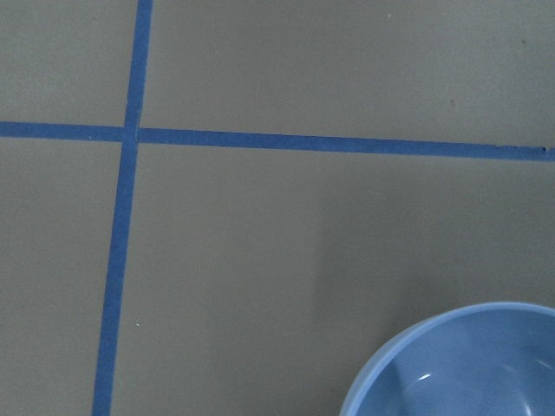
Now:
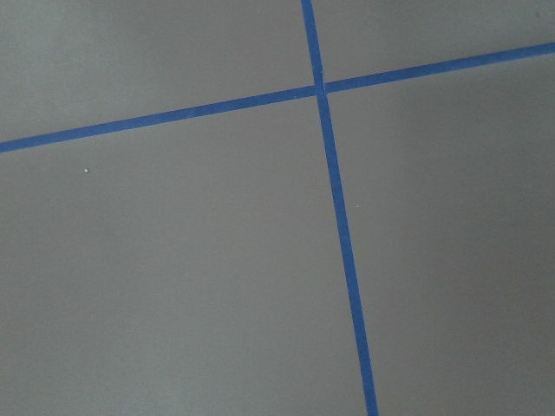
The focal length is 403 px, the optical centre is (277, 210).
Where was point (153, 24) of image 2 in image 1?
out of view
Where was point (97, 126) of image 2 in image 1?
out of view
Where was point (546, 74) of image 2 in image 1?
[455, 185]
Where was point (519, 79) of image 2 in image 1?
[417, 183]
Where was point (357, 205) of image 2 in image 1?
[143, 323]
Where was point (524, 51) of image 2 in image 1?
[429, 146]
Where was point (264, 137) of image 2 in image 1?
[30, 186]
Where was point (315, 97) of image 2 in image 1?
[120, 143]
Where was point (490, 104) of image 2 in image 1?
[371, 209]
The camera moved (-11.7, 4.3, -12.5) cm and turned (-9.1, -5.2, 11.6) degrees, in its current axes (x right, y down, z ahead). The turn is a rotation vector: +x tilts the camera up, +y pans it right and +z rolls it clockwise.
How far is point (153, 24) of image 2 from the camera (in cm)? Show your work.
Match in image 1: out of view, so can't triangulate
Estimated depth ≈ 38.5 cm
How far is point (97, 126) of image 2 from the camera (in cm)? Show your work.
Match in image 1: out of view, so can't triangulate
Estimated depth ≈ 38.6 cm
